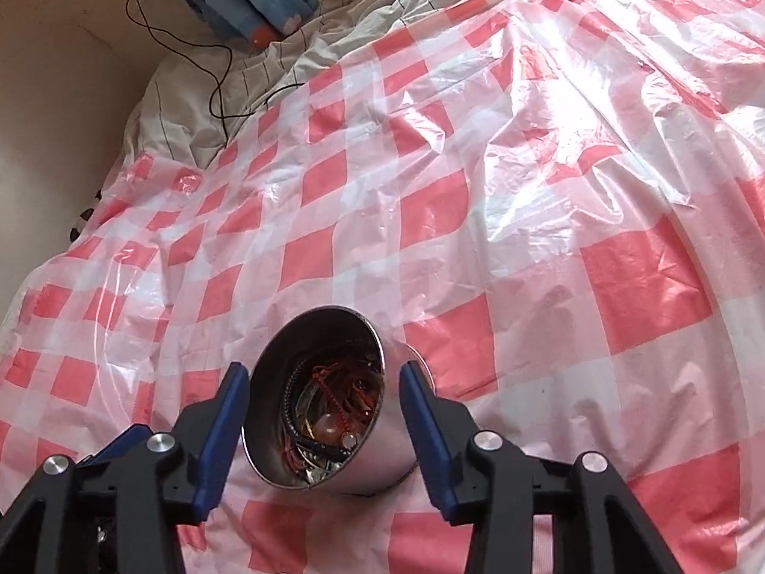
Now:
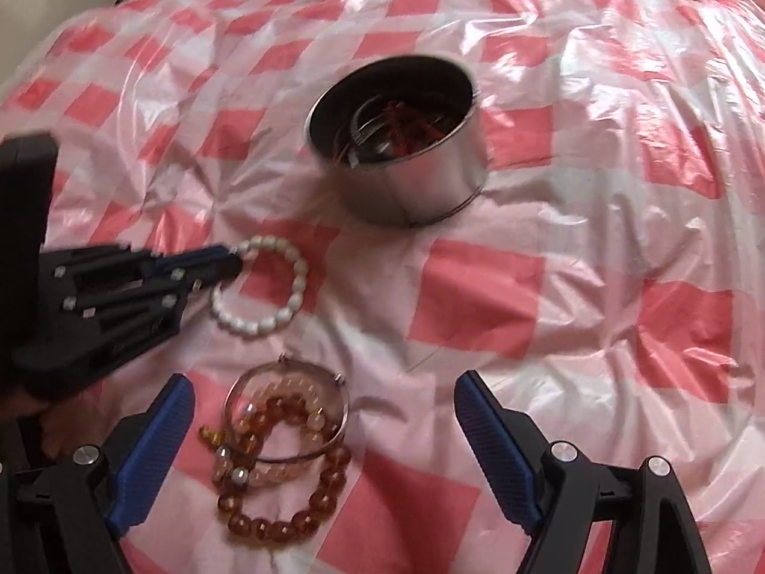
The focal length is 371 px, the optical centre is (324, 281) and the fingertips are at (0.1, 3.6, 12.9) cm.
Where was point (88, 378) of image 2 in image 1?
out of view
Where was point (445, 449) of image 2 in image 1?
out of view
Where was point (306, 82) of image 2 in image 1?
[245, 330]
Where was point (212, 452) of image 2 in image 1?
out of view
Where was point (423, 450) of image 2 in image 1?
out of view
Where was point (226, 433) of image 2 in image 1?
out of view
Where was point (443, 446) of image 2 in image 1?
out of view
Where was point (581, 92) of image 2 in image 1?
[515, 255]
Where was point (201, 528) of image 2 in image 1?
out of view
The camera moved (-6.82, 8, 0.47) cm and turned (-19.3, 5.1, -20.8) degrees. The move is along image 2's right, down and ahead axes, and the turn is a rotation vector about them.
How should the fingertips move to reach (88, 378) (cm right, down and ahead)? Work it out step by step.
Same point in image 1: out of view, so can't triangulate
Estimated depth: about 12.5 cm
Right of the camera: about -9.6 cm
Down from the camera: about 3.9 cm
Offset = (right, down, depth) - fingertips = (-9.6, 3.9, 12.5) - (0.1, 3.6, 12.9) = (-9.7, 0.3, -0.4) cm
If I closed now, would that point be between the fingertips? no
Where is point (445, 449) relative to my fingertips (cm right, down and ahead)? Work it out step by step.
Same point in image 1: out of view, so can't triangulate
Estimated depth: about 12.4 cm
Right of the camera: about 4.5 cm
Down from the camera: about 6.3 cm
Offset = (right, down, depth) - fingertips = (4.5, 6.3, 12.4) - (0.1, 3.6, 12.9) = (4.4, 2.7, -0.5) cm
If I closed now, would that point be between the fingertips? no
